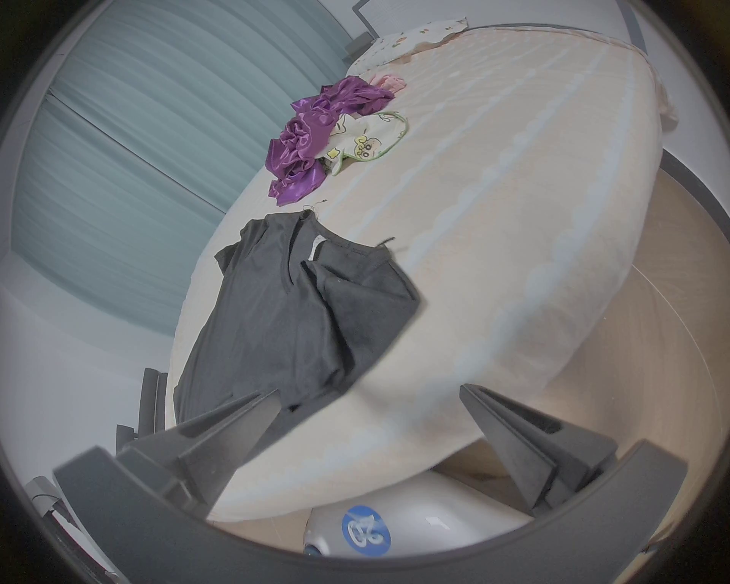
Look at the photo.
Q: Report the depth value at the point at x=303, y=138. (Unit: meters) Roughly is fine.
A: 0.23
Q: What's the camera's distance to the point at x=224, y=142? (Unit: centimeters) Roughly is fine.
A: 101
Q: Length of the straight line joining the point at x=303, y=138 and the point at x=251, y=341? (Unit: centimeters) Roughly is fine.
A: 28
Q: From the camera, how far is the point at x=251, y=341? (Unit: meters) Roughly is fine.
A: 0.22
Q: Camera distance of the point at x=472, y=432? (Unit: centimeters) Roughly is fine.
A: 10
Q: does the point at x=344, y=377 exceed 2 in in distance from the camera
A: Yes.
